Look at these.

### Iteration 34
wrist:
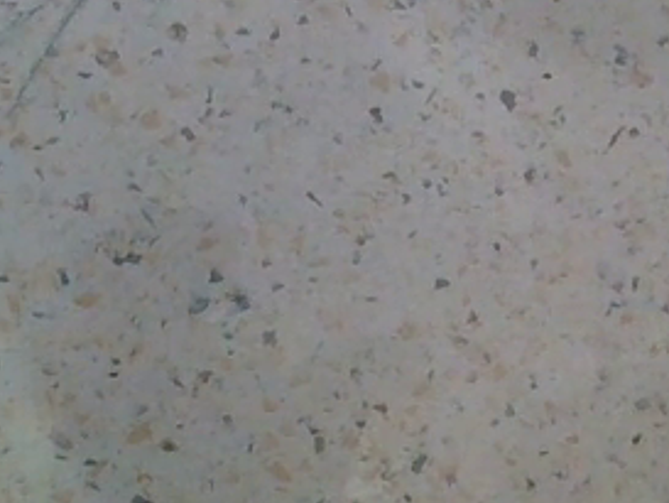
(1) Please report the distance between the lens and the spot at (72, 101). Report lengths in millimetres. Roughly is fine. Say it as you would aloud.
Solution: One hundred seventy-seven millimetres.

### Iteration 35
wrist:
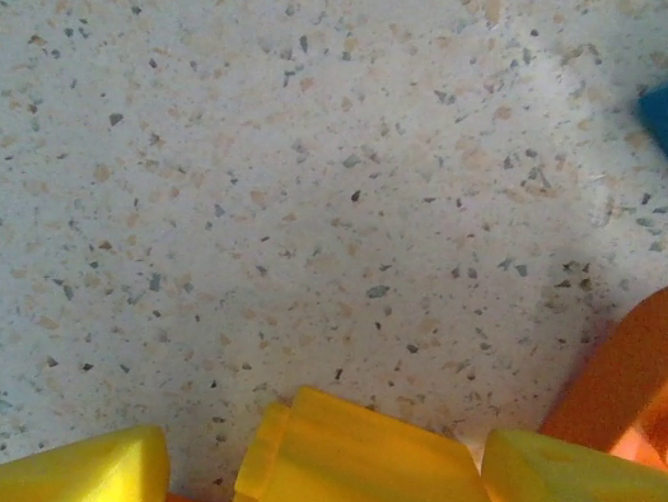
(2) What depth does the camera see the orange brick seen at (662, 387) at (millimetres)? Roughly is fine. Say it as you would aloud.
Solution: Eighty-one millimetres.
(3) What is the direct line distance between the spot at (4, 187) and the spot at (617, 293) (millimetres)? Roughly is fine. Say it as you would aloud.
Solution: One hundred thirty-one millimetres.
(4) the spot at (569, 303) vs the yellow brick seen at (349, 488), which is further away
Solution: The spot at (569, 303).

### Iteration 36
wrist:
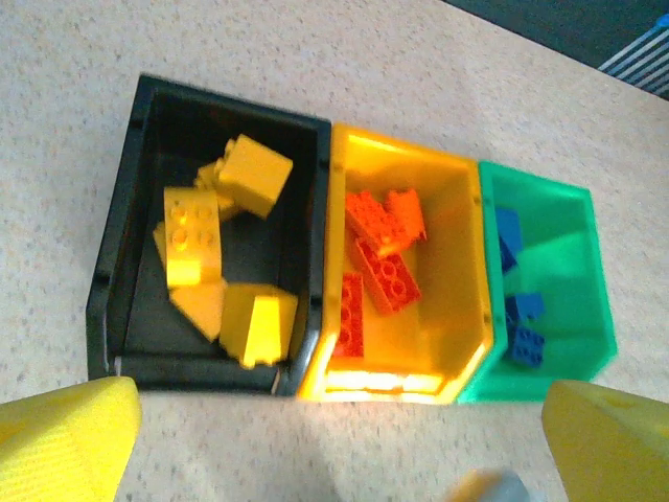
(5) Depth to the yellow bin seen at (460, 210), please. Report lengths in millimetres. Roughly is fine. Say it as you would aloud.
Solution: Three hundred nine millimetres.
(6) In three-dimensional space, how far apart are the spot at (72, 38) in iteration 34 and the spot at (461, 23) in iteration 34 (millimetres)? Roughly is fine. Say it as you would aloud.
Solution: Seventy-six millimetres.

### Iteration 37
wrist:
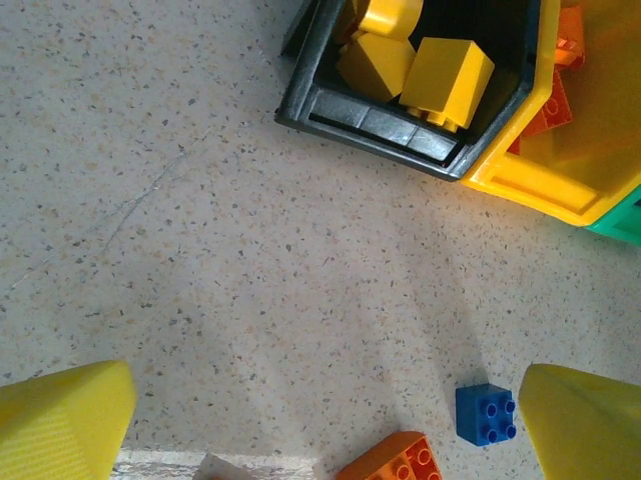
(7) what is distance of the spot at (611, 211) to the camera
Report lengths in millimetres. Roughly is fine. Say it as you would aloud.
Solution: Two hundred seventy-three millimetres.
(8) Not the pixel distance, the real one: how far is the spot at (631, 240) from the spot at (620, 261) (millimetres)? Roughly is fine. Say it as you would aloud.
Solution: Fifty-three millimetres.
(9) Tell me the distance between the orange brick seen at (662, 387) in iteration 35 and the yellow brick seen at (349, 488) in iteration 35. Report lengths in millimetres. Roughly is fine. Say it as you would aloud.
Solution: Fifty-four millimetres.
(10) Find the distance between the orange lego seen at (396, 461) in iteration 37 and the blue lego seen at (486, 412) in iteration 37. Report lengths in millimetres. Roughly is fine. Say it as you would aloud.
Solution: Seventy-one millimetres.
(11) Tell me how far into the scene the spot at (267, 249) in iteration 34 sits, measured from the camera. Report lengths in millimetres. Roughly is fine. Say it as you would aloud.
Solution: One hundred eighty-three millimetres.
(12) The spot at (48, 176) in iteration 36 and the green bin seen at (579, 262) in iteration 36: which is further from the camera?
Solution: The green bin seen at (579, 262) in iteration 36.
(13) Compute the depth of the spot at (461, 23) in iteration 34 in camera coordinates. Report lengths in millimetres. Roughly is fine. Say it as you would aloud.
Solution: One hundred ninety-one millimetres.
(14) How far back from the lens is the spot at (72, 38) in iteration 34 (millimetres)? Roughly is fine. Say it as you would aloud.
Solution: One hundred seventy-seven millimetres.
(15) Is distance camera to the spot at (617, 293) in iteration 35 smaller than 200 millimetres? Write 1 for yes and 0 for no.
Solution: 1
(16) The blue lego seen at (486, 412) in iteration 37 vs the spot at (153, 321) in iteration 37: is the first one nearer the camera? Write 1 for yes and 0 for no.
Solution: 0
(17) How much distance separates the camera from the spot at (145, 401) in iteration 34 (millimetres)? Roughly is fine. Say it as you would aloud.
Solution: One hundred seventy-nine millimetres.
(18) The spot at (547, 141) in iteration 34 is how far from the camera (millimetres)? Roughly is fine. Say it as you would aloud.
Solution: One hundred ninety-four millimetres.
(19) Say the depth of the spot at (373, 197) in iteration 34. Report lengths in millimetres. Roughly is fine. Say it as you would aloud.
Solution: One hundred eighty-seven millimetres.
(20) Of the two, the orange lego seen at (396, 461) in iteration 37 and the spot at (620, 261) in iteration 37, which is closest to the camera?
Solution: The orange lego seen at (396, 461) in iteration 37.
